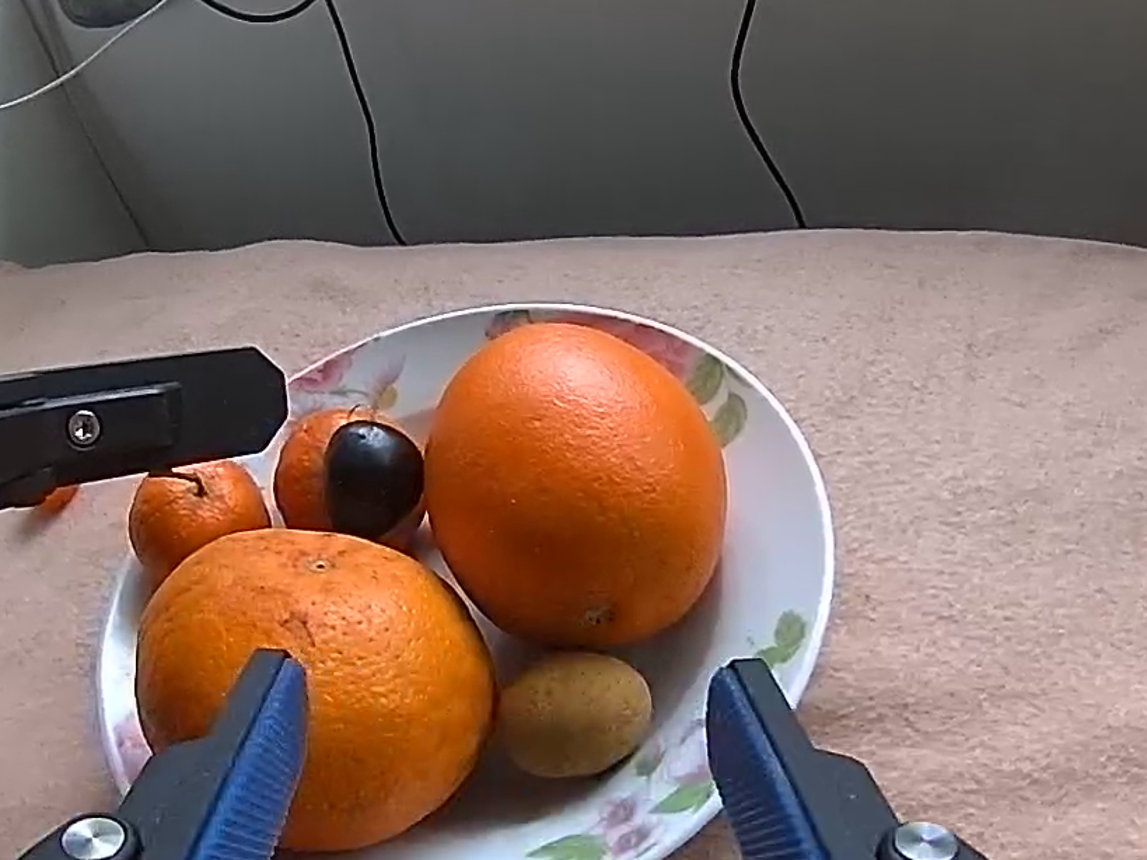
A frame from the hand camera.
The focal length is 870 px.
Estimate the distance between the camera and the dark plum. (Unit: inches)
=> 7.4
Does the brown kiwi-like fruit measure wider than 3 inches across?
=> No
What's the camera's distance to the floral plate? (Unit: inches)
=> 6.8
